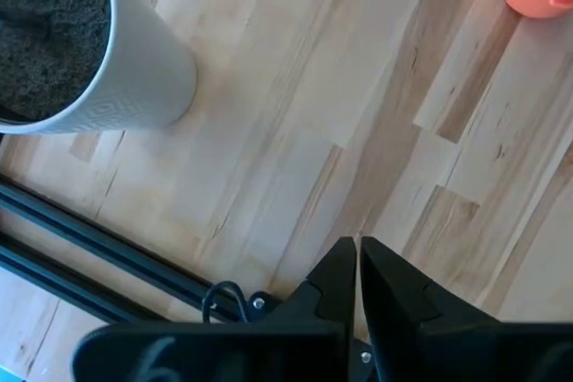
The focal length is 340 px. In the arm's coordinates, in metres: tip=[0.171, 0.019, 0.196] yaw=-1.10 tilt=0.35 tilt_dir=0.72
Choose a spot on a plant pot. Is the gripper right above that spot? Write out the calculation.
Plant pot: pixel (81, 64)
Where the gripper would land: (360, 212)
Gap right in the picture: about -0.173 m
Gap up in the picture: about 0.101 m
Picture right, in the arm's axes = (cos(yaw), sin(yaw)) = (cos(-1.10), sin(-1.10)) = (0.454, -0.891)
Picture up, in the arm's axes = (-sin(yaw), cos(yaw)) = (0.891, 0.454)
Move = gap right * picture right + gap up * picture up = -0.173 * (0.454, -0.891) + 0.101 * (0.891, 0.454) = (0.011, 0.200) m
Goal = tip + move = (0.171, 0.019) + (0.011, 0.200) = (0.182, 0.219) m
Distance to move = sqrt(0.011^2 + 0.200^2) = 0.200 m
Lined up (within 0.02 m)? 0.200 >= 0.02, so no
